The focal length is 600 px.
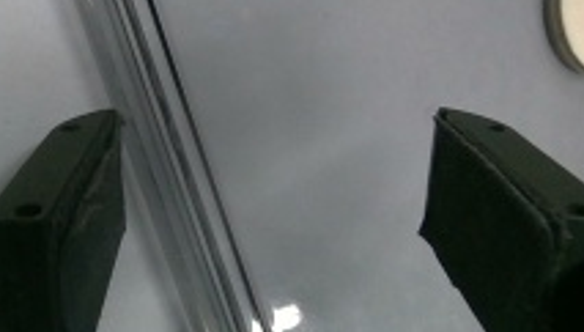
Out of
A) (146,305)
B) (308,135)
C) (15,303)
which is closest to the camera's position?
(15,303)

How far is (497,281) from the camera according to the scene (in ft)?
0.264

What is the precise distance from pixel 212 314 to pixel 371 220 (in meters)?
0.044

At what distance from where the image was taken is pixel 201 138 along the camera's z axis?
11.4 centimetres

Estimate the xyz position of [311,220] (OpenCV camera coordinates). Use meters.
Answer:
(0.004, 0.011, 0.130)

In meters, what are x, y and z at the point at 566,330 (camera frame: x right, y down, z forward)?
(0.031, 0.018, 0.073)

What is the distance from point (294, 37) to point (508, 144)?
55 millimetres

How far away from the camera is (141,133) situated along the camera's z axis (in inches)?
4.18

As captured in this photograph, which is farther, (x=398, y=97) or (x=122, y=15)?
(x=398, y=97)

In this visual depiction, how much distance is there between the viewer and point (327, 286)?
5.23 inches

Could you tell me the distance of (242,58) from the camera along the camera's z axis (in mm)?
119

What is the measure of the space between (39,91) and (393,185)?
8.4 centimetres

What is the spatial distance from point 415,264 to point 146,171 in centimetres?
7.3

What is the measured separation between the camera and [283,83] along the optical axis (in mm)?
125

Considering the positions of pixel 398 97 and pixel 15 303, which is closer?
pixel 15 303

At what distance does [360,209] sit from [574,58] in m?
0.090

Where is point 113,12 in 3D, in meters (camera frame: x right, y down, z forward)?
(-0.032, -0.028, 0.102)

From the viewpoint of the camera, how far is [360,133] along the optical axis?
138mm

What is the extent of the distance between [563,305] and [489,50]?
10.7cm

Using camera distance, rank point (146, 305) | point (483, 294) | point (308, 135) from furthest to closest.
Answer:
point (308, 135), point (146, 305), point (483, 294)

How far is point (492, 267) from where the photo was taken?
8.2cm

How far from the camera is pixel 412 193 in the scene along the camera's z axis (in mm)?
148

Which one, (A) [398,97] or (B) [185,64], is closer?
(B) [185,64]
